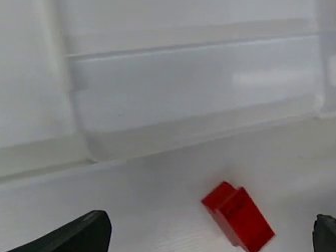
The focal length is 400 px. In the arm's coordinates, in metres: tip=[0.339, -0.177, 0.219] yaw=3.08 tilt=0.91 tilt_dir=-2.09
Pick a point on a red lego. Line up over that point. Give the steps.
Red lego: at (238, 219)
Spot straight below the gripper: (94, 174)
Offset right in the picture ≈ 0.119 m
Offset up in the picture ≈ -0.041 m
Picture right, in the arm's axes = (cos(yaw), sin(yaw)) = (cos(3.08), sin(3.08)) = (-0.998, 0.062)
Picture up, in the arm's axes = (-sin(yaw), cos(yaw)) = (-0.062, -0.998)
Move = offset right * picture right + offset up * picture up = 0.119 * (-0.998, 0.062) + (-0.041) * (-0.062, -0.998) = (-0.116, 0.048) m
Target = tip + move = (0.339, -0.177) + (-0.116, 0.048) = (0.223, -0.129) m
Length of the move = sqrt((-0.116)^2 + 0.048^2) = 0.126 m
Lined up before moving (within 0.02 m)? 0.126 >= 0.02, so no
